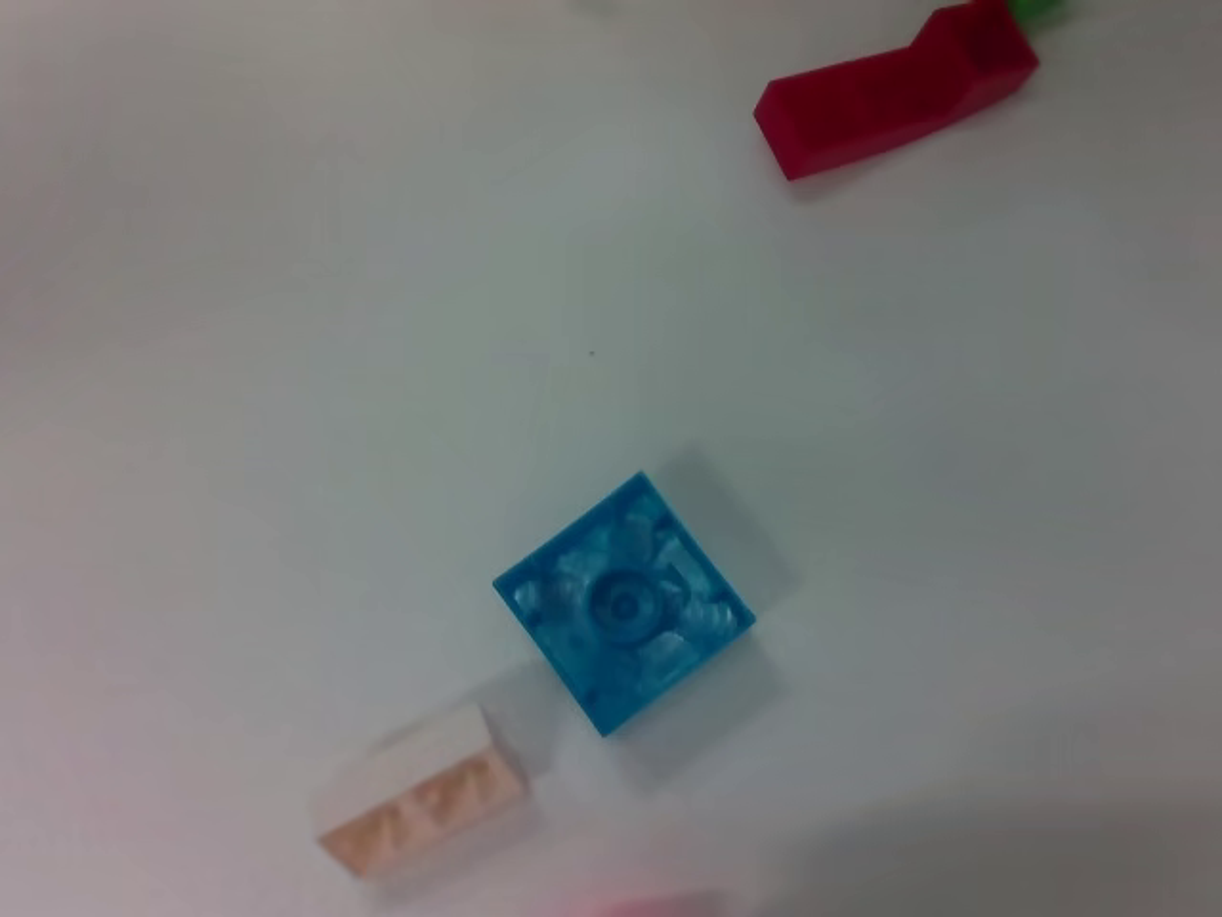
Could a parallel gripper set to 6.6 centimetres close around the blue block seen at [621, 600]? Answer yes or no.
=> Yes
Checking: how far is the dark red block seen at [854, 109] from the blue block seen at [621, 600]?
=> About 9.5 centimetres
